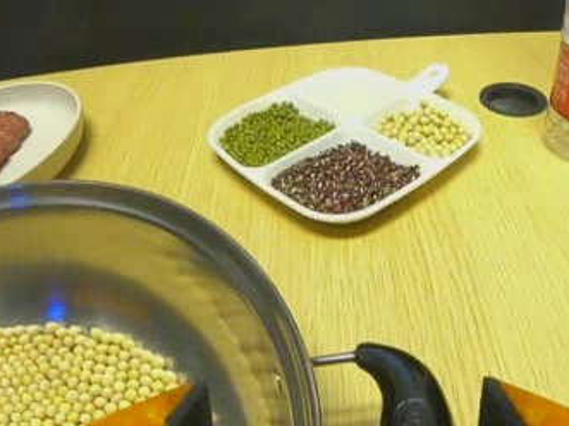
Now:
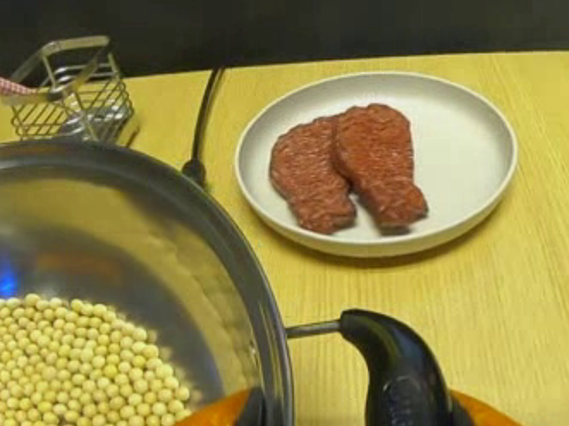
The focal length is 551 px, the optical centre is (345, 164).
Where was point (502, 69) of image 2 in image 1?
[161, 73]
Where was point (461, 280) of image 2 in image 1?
out of view
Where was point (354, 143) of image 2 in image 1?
out of view
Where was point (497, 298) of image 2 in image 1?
out of view
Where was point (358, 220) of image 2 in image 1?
out of view
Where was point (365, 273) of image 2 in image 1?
out of view
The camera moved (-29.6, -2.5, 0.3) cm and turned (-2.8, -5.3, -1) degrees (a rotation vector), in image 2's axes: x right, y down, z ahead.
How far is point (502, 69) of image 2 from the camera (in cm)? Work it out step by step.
Match in image 1: (161, 73)
Lens distortion: too large to triangulate
Depth ≈ 54.3 cm
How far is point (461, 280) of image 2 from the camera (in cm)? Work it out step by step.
Match in image 1: out of view, so can't triangulate
Depth ≈ 33.1 cm
